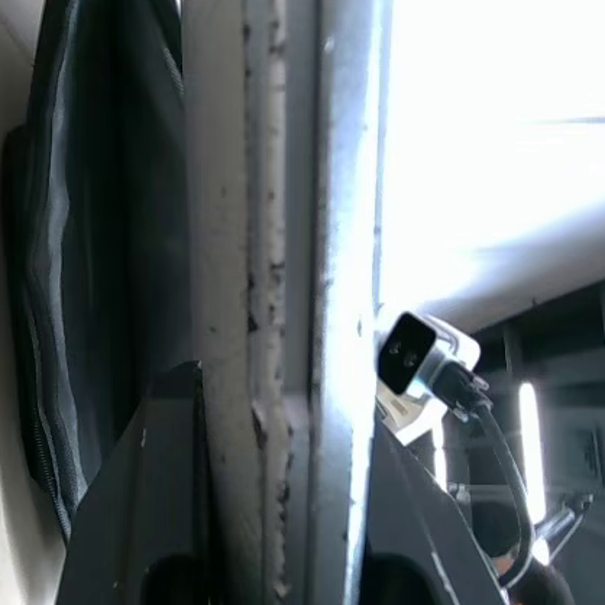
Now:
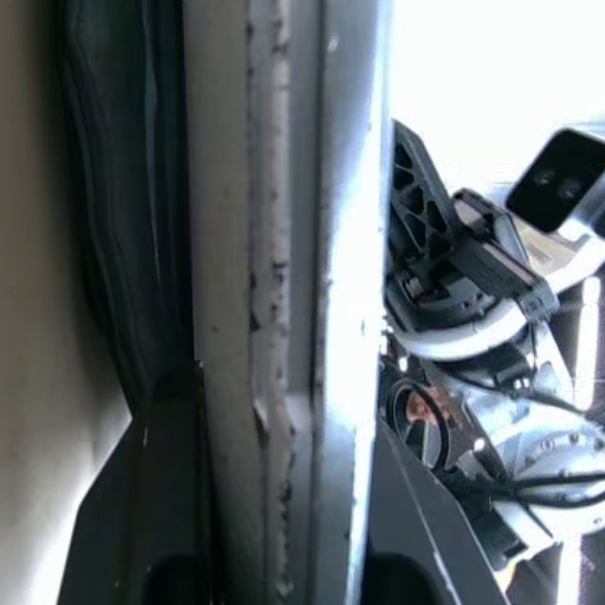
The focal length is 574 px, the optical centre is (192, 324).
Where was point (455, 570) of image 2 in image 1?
on the gripper
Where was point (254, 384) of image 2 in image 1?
on the gripper
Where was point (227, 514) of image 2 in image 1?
on the gripper
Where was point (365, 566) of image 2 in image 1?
on the gripper
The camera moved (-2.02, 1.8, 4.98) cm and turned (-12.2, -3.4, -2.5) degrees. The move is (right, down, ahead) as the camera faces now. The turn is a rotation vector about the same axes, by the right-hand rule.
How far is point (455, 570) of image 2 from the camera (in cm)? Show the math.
Same point in image 1: it moves with the camera, so can't triangulate
Depth ~ 6.0 cm
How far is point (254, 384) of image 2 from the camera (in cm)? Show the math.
Same point in image 1: it moves with the camera, so can't triangulate
Depth ~ 5.7 cm
